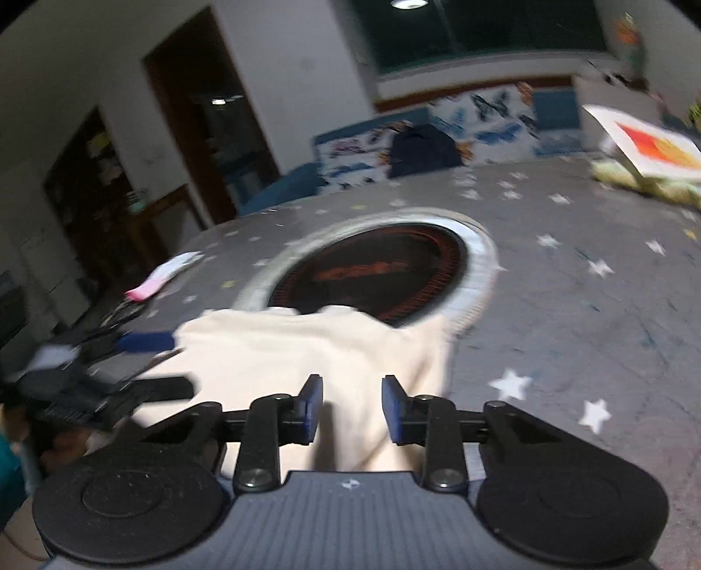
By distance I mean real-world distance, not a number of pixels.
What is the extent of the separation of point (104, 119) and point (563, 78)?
3685mm

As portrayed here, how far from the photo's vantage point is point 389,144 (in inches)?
64.23

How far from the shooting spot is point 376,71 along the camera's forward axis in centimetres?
201.4

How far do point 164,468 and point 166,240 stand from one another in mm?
3411

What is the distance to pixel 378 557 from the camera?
3.9 centimetres

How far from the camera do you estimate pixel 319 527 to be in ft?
0.151

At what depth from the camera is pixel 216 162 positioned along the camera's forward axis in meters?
2.541

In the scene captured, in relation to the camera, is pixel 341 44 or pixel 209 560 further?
pixel 341 44

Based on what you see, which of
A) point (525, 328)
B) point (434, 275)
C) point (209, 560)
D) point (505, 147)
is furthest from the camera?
point (505, 147)

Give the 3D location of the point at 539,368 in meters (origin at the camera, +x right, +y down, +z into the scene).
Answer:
(0.117, 0.041, 0.177)

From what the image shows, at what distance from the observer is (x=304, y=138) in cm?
195.0

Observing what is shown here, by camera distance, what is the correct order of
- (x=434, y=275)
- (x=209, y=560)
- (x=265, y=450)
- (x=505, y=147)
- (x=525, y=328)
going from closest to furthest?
(x=209, y=560) → (x=265, y=450) → (x=525, y=328) → (x=434, y=275) → (x=505, y=147)

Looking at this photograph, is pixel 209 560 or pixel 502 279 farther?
pixel 502 279

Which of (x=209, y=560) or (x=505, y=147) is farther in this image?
(x=505, y=147)

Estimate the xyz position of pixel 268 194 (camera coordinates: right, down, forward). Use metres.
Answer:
(-0.432, -0.569, 1.620)

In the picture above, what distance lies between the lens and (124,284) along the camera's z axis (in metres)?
3.201

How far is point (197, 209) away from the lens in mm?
2546

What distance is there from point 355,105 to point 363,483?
2.110 metres

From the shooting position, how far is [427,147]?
140.2cm

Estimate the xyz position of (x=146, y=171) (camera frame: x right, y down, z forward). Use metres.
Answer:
(-1.859, -1.195, 2.380)

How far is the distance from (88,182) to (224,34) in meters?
2.541

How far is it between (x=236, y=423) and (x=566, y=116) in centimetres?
195.5

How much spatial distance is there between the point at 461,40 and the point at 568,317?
260.7cm
